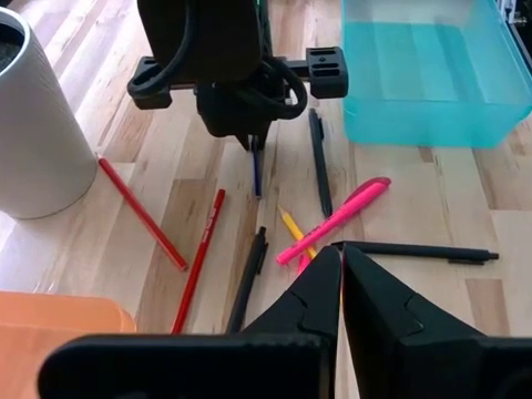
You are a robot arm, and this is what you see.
Q1. Say how far the tool tip is from the yellow pencil located at (293, 231). (Unit: centimetres) No need to be exact. Digits only.
A1. 22

Q2. Vertically, in the gripper's view, how far is the white pot located at (6, 116) from the jaws' center line? (Unit: centimetres) No need to be exact.
A2. 3 up

Q3. How far away is the pink pen located at (333, 220) from the hand's fingertips? (Unit: centimetres) No need to be exact. Digits only.
A3. 21

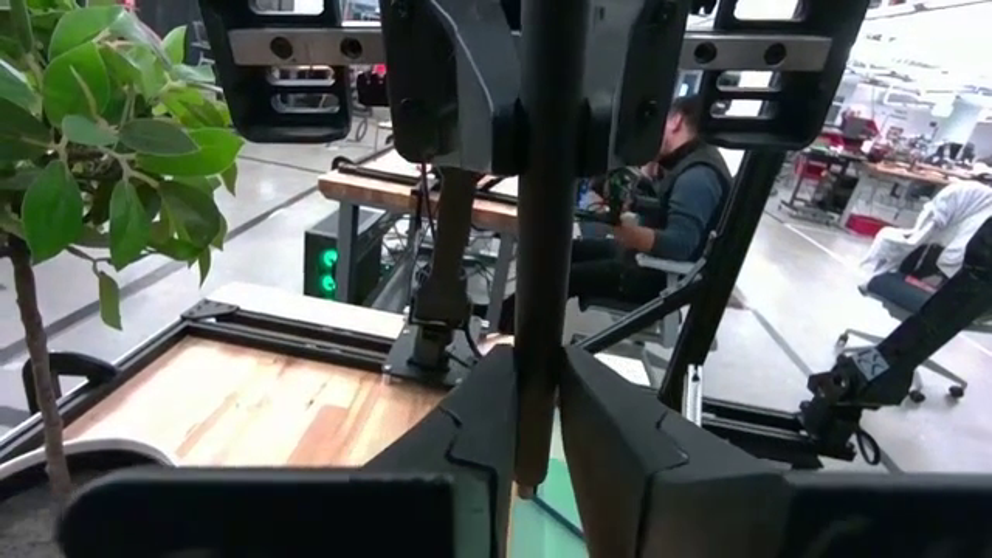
Q4. Say how far the tool tip is from the dark pen. (Unit: centimetres) No need to be exact. Digits only.
A4. 3

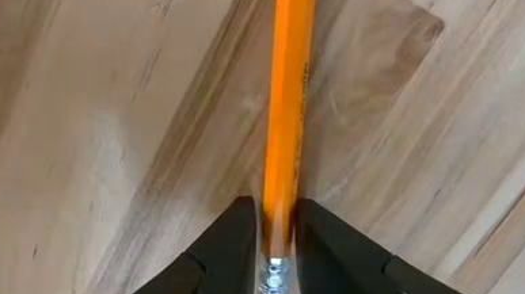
Q5. Say how far the tool tip is from the orange pencil. (Unit: centimetres) No need to be exact. Digits only.
A5. 4

